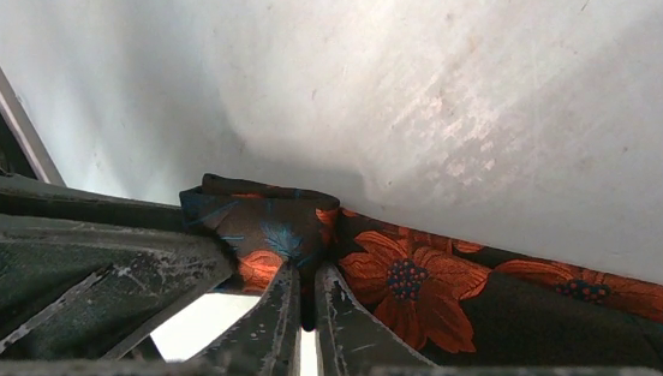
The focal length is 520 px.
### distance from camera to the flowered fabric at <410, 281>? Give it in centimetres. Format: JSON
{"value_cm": 12.2}

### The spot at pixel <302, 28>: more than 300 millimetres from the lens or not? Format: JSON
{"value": false}

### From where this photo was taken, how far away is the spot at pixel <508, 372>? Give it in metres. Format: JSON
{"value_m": 0.034}

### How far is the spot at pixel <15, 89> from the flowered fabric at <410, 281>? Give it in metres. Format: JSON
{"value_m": 0.273}

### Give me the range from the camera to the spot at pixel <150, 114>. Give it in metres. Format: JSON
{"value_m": 0.199}

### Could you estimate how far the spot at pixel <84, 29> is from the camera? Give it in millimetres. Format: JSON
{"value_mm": 215}

